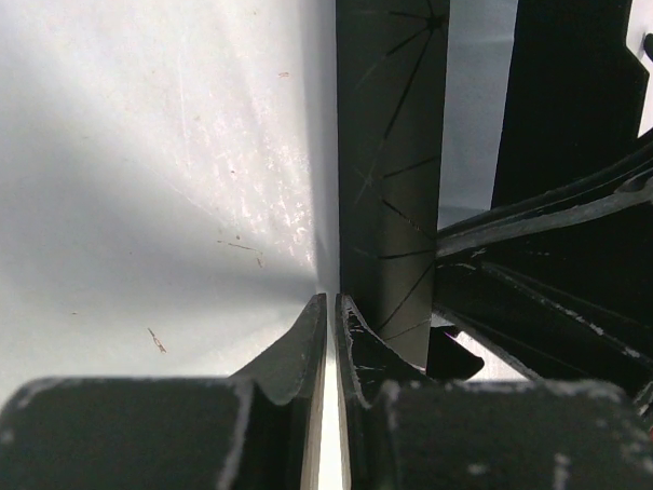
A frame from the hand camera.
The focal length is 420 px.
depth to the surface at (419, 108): 4.6 in.
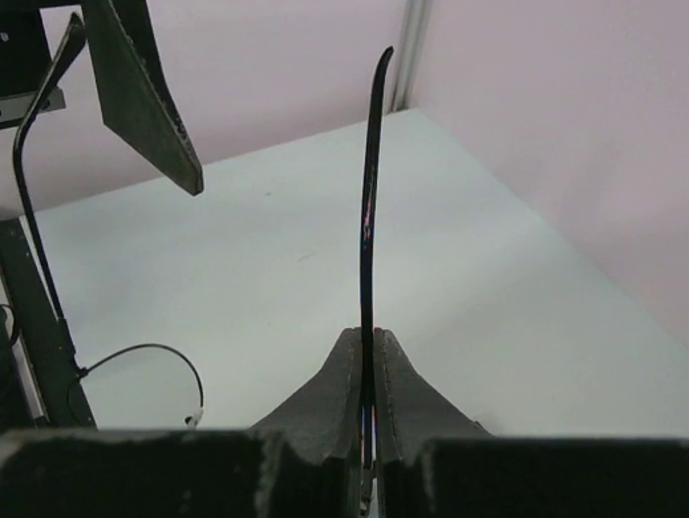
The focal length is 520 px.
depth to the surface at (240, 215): 30.5 in.
